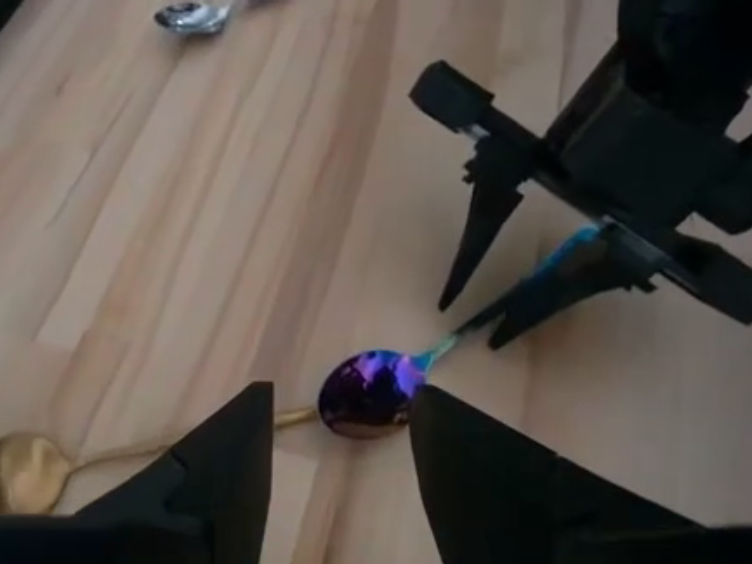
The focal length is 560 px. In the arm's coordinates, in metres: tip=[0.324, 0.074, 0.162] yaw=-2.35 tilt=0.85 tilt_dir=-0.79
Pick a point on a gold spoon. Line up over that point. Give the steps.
Gold spoon: pixel (25, 469)
Where the gripper would land: (322, 538)
Error right in the image ≈ -0.136 m
Error up in the image ≈ 0.027 m
Image right, in the arm's axes = (cos(yaw), sin(yaw)) = (cos(-2.35), sin(-2.35)) = (-0.703, -0.711)
Image up, in the arm's axes = (-sin(yaw), cos(yaw)) = (0.711, -0.703)
Move = error right * image right + error up * image up = -0.136 * (-0.703, -0.711) + 0.027 * (0.711, -0.703) = (0.115, 0.078) m
Goal = tip + move = (0.324, 0.074) + (0.115, 0.078) = (0.439, 0.152) m
Length of the move = sqrt(0.115^2 + 0.078^2) = 0.139 m
Lined up before moving (within 0.02 m)? 0.139 >= 0.02, so no
